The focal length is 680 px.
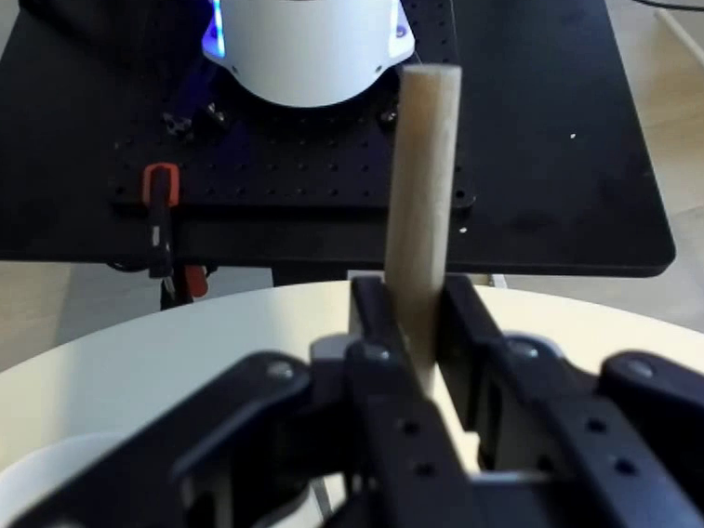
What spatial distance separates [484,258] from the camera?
552 millimetres

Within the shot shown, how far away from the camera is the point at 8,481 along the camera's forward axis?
38.0 centimetres

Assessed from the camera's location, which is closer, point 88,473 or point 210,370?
point 88,473

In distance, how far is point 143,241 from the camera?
1.792 feet

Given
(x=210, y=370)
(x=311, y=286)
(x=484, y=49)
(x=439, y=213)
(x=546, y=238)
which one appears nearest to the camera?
(x=439, y=213)

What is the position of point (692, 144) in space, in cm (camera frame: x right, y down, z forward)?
(78.2, -27.8, 166.3)

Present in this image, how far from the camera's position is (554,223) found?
0.57 metres

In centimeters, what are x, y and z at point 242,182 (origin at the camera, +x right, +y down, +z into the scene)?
(-9.3, -6.9, 56.6)

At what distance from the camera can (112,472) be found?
93 millimetres

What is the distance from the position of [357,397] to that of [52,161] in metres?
0.56

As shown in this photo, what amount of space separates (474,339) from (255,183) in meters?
0.45

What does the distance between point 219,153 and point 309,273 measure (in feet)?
0.43

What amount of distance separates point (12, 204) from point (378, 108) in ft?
1.09

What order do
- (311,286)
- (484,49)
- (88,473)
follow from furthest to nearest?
(484,49) → (311,286) → (88,473)

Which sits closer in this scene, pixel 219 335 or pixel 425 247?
pixel 425 247

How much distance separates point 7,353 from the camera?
1266mm

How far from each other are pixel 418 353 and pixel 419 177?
0.04 m

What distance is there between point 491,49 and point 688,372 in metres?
0.59

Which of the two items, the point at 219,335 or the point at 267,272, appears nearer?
the point at 219,335

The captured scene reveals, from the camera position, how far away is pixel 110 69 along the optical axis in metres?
0.65

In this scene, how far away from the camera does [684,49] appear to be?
1835 mm

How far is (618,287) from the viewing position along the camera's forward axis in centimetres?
144.6

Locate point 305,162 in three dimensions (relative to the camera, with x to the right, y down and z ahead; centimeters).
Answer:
(-4.0, -8.7, 58.0)
